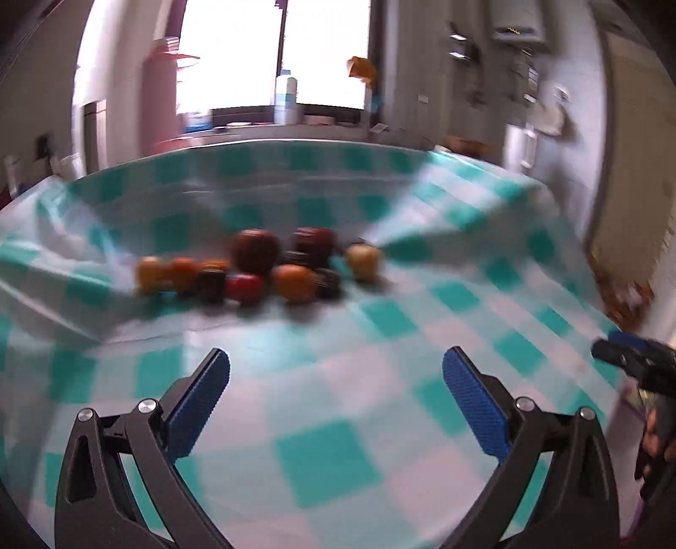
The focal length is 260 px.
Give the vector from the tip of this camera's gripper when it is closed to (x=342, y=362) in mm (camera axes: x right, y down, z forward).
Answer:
(5, 37, 87)

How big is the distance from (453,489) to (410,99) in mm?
1385

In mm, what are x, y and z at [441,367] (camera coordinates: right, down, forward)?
(94, 80, 213)

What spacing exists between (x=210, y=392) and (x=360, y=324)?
0.620ft

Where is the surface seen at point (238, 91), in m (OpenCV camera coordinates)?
(-0.423, -0.804, 0.849)

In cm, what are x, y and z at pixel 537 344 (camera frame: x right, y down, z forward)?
(23.4, 7.7, 23.1)

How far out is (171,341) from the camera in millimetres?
215

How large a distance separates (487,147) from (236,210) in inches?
44.13

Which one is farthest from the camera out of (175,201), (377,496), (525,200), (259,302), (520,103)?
(520,103)

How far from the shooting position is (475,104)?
0.950 meters

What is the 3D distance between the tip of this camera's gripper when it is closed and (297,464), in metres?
0.089

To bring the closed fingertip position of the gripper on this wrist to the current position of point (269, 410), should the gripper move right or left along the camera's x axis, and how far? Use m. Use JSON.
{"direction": "left", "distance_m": 0.049}

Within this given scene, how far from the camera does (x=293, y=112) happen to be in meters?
0.884

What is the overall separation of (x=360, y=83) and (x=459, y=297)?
121.1cm

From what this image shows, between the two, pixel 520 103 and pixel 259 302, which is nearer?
pixel 259 302

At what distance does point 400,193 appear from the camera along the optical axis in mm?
468

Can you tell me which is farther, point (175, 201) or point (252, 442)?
point (175, 201)

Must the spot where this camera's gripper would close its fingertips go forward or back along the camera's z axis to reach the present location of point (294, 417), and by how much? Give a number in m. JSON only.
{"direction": "forward", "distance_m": 0.037}

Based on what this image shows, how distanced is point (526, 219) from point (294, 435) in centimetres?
45.1

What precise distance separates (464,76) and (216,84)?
3.860 ft

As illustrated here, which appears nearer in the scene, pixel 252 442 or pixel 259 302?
pixel 252 442

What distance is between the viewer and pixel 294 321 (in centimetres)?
26.0

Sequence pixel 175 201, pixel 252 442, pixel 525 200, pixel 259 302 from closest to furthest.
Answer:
pixel 252 442 < pixel 259 302 < pixel 175 201 < pixel 525 200

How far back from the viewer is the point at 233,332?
0.239 m

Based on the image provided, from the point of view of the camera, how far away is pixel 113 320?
20.8 centimetres

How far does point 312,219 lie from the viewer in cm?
39.0

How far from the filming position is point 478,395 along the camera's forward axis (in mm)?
75
